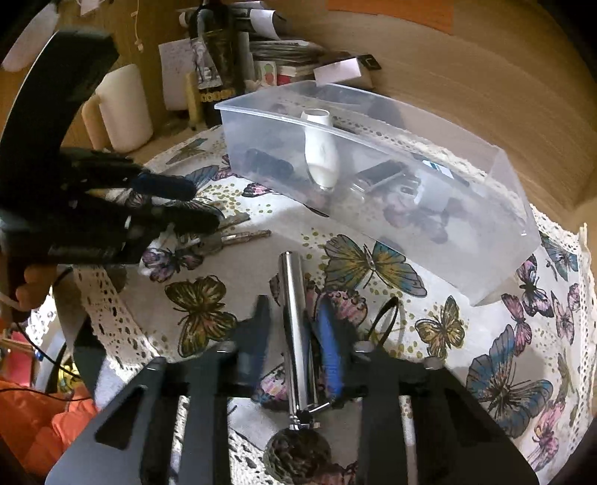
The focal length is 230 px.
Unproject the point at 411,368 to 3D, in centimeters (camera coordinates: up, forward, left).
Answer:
(-4.1, 6.4, -4.1)

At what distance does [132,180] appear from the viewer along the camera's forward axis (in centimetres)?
13.7

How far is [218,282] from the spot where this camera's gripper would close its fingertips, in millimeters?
54

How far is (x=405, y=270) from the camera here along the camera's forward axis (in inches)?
5.87

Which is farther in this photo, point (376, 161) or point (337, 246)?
point (337, 246)

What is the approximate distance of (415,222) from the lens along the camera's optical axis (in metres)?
0.132

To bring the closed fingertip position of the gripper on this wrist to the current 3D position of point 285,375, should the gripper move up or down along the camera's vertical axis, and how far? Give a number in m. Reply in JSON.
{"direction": "down", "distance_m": 0.031}

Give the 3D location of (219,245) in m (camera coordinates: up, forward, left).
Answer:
(0.002, 0.165, 0.054)

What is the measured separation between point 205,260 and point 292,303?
0.251 ft

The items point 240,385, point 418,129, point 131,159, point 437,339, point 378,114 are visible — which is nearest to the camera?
point 240,385

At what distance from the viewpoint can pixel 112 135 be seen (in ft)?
0.865

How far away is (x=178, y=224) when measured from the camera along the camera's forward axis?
12.5 centimetres

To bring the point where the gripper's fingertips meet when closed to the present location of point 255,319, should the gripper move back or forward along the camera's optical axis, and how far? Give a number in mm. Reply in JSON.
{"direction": "back", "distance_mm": 34}

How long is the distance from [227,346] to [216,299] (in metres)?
0.066

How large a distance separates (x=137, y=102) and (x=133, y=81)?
0.130ft

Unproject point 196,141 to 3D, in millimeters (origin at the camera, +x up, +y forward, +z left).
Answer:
(146, 275, 132)

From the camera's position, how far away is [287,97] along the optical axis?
0.229 meters

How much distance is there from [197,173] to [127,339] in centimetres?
17.6

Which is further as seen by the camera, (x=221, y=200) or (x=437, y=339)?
(x=221, y=200)

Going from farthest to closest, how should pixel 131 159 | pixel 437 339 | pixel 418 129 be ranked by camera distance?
1. pixel 418 129
2. pixel 131 159
3. pixel 437 339

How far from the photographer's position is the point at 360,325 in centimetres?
12.7

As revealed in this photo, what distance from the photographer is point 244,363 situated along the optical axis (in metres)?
0.071

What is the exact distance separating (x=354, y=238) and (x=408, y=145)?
20.3 cm

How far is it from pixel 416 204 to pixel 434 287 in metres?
0.062

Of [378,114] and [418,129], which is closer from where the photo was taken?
[418,129]

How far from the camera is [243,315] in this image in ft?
0.432

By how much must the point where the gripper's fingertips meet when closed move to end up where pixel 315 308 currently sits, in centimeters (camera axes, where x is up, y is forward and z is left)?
(0.0, 0.6, -1.3)
